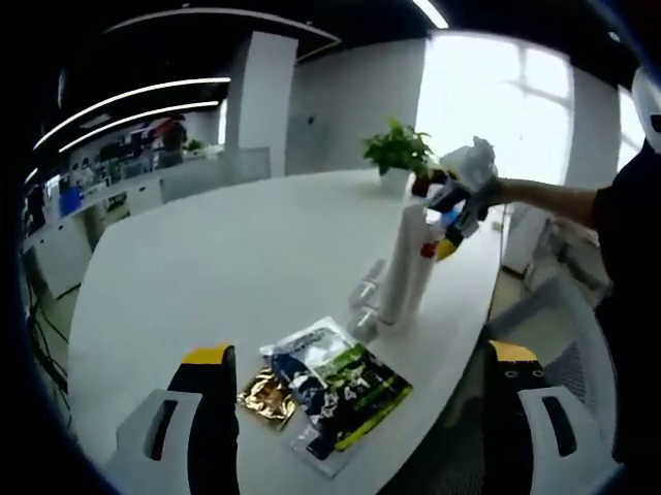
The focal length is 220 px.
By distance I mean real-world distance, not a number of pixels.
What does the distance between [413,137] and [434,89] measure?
5.227 feet

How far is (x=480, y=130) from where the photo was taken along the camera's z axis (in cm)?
167.5

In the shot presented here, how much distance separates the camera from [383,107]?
6.987 ft

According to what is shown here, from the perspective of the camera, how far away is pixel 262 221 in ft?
1.950

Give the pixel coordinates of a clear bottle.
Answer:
[365,290]

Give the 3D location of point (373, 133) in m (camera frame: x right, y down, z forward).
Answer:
(0.241, -1.451, 2.341)

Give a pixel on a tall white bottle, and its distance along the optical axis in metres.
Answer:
(405, 264), 0.227 metres

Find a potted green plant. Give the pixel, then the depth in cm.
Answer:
(398,153), 91.6 cm

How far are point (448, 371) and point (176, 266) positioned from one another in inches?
21.18

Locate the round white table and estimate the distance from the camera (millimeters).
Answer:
(207, 267), 376 millimeters

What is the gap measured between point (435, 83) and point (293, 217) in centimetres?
230.1

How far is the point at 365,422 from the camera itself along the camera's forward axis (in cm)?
17.8

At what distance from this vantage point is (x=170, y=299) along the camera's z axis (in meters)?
0.280

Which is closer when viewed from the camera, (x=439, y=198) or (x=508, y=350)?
(x=508, y=350)

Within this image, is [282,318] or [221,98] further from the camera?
[221,98]

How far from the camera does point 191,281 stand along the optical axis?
333 mm

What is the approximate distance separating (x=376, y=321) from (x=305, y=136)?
328.1cm

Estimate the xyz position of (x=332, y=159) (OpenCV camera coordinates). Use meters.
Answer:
(-0.291, -1.306, 2.805)

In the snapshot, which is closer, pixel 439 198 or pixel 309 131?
pixel 439 198

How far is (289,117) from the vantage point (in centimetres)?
291.2

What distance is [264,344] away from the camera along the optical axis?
254mm
